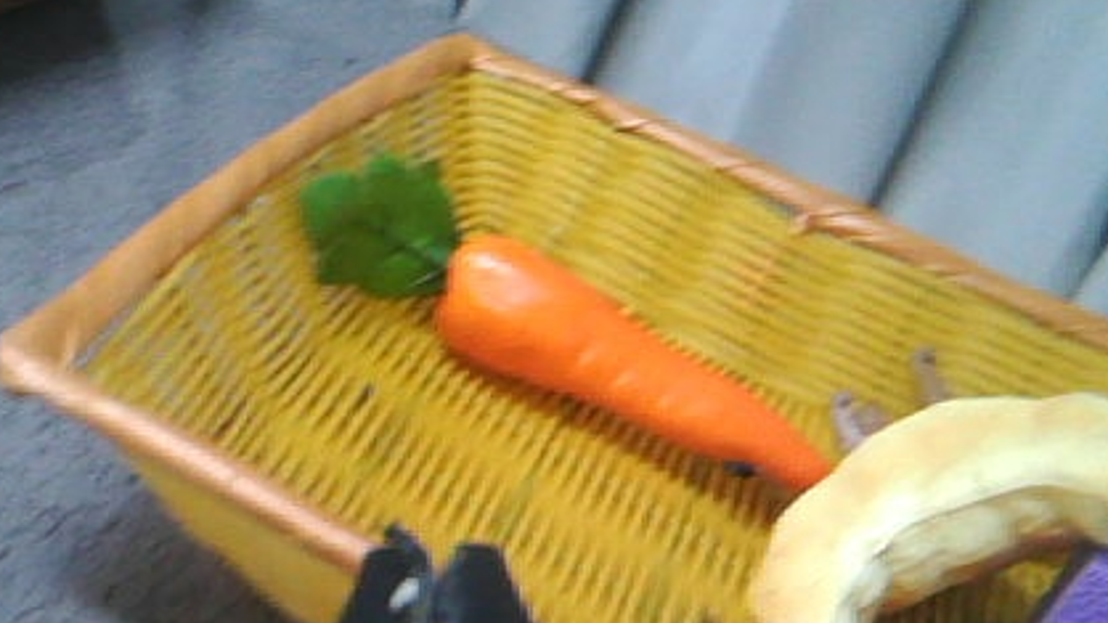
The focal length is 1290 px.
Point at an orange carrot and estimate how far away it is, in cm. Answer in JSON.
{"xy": [518, 311], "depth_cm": 40.8}
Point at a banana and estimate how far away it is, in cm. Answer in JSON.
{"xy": [966, 489], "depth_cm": 35.7}
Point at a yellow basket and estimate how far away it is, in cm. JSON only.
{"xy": [295, 414], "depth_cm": 37.5}
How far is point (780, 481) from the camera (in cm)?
40.1
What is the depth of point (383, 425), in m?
0.389
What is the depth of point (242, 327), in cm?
36.3
